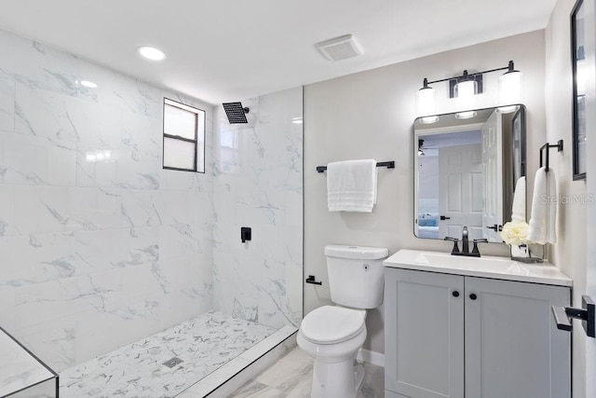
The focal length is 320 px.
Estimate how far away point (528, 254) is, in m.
1.850
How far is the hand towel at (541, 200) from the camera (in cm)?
153.6
